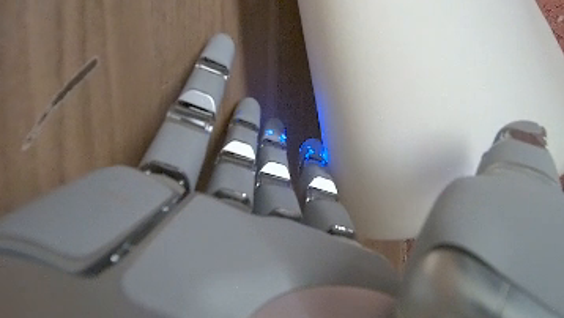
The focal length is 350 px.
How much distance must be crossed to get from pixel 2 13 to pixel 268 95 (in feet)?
0.427

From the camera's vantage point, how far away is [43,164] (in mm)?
131

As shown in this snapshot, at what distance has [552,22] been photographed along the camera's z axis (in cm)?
39.4

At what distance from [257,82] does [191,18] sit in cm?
5.4

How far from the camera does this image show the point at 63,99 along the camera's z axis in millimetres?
133

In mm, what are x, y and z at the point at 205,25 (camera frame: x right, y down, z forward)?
(-37, -62, 178)

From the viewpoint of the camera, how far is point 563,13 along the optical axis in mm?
388

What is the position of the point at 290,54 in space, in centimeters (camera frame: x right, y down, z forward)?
(0.7, -6.7, 23.7)

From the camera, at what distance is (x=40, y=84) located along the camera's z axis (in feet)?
0.417

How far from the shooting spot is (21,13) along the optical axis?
121 mm

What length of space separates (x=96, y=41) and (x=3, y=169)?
0.050 meters

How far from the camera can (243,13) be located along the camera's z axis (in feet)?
0.655

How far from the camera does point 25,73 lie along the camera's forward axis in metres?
0.124

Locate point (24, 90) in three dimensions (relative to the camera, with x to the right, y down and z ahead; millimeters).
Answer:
(-83, -21, 124)

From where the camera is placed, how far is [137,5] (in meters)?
0.149

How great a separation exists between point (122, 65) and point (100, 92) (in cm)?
1.3

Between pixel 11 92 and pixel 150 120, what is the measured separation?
4.8cm
